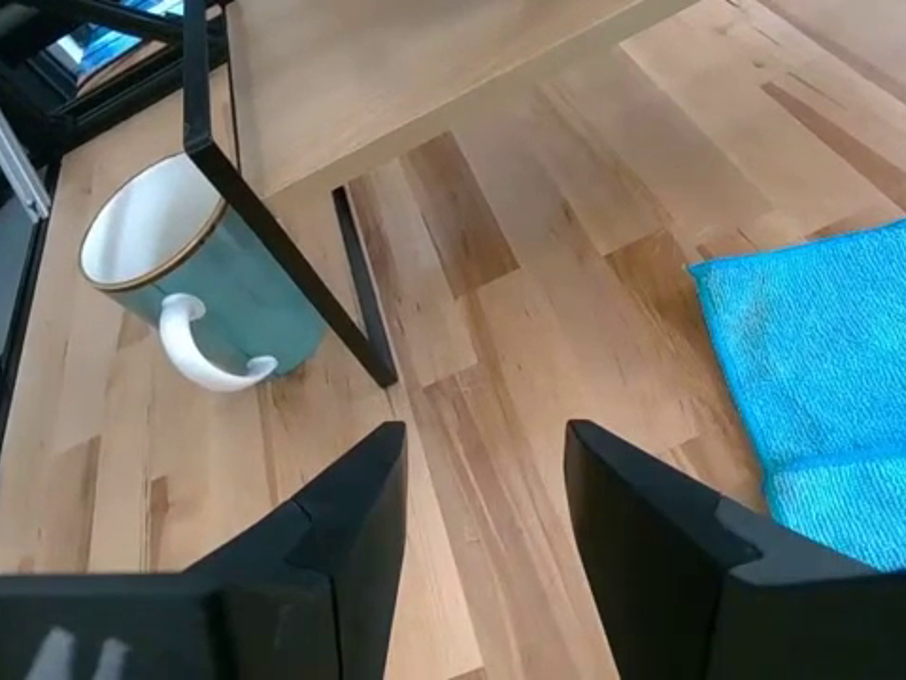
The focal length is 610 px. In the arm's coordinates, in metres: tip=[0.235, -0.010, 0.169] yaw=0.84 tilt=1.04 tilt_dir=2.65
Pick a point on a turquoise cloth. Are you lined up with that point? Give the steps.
Turquoise cloth: at (878, 357)
Spot straight below the gripper: (629, 635)
Offset right in the image ≈ 0.124 m
Offset up in the image ≈ 0.100 m
Image right, in the arm's axes = (cos(yaw), sin(yaw)) = (cos(0.84), sin(0.84)) = (0.667, 0.745)
Image up, in the arm's axes = (-sin(yaw), cos(yaw)) = (-0.745, 0.667)
Move = offset right × image right + offset up × image up = 0.124 × (0.667, 0.745) + 0.100 × (-0.745, 0.667) = (0.008, 0.159) m
Target = tip + move = (0.235, -0.010) + (0.008, 0.159) = (0.243, 0.149) m
Length of the move = √(0.008² + 0.159²) = 0.159 m
Lined up (within 0.02 m)? 0.159 ≥ 0.02, so no
